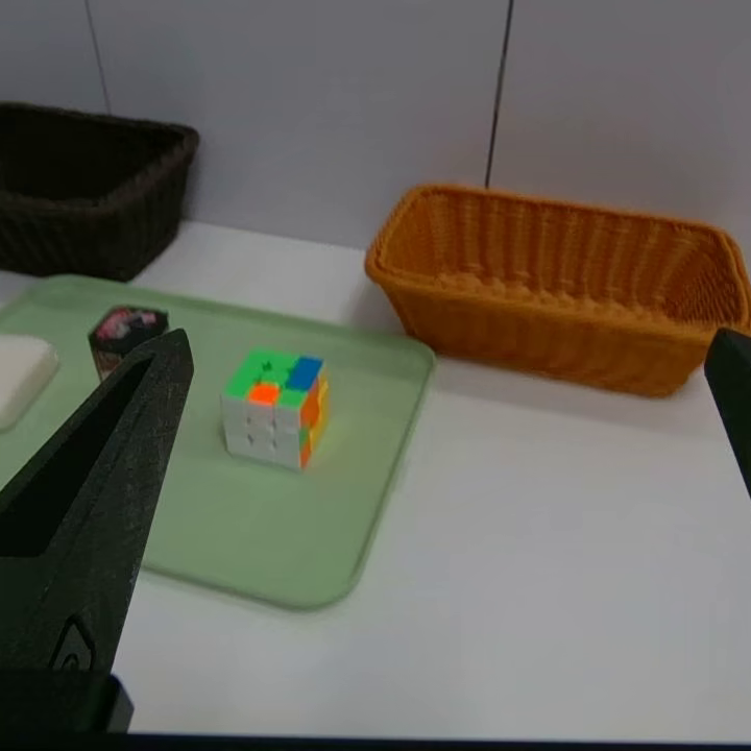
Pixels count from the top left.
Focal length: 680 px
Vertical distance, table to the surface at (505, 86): 7 in
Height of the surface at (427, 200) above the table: 3 in
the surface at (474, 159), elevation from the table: 4 in
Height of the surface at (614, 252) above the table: 2 in
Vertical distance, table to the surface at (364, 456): 0 in
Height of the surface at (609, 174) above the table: 4 in
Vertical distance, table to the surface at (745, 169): 5 in
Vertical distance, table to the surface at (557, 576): 0 in
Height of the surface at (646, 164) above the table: 5 in
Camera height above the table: 13 in
